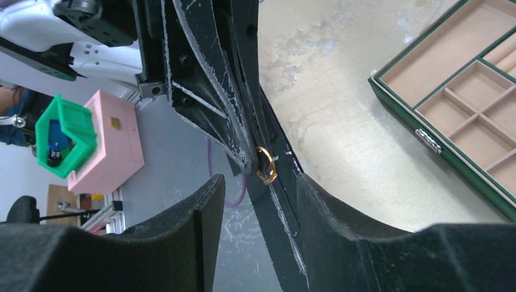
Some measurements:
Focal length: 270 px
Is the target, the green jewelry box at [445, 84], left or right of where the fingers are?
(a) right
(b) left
a
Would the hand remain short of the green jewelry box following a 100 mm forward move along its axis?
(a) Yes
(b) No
a
